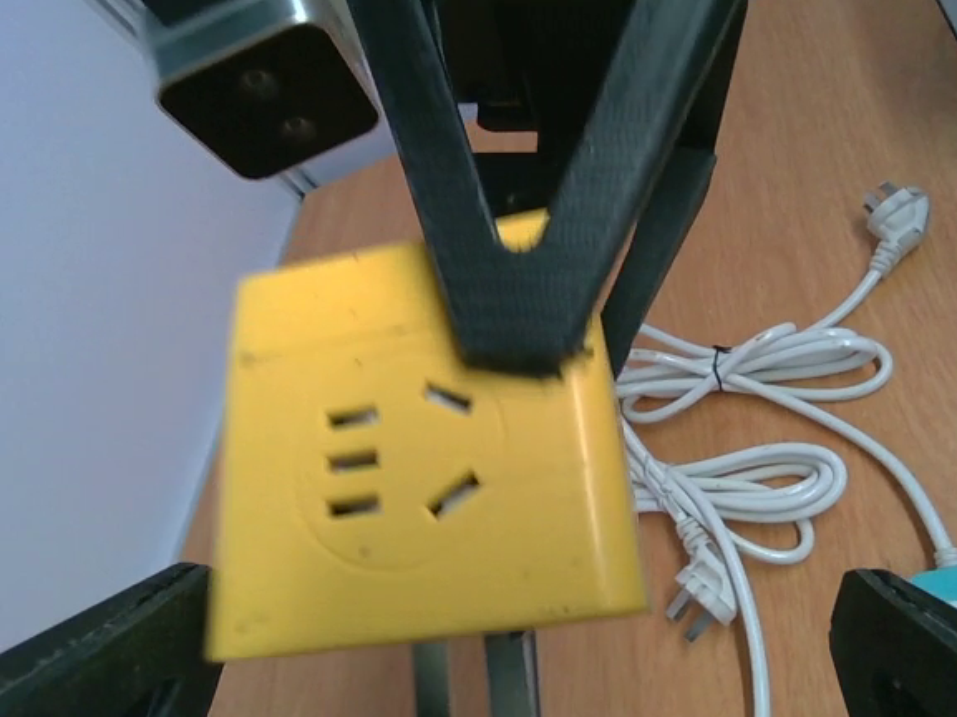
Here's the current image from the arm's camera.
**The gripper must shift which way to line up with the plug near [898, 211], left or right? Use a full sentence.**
Relative to the end effector, the plug near [898, 211] falls on the right.

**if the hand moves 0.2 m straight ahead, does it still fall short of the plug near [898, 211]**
Yes.

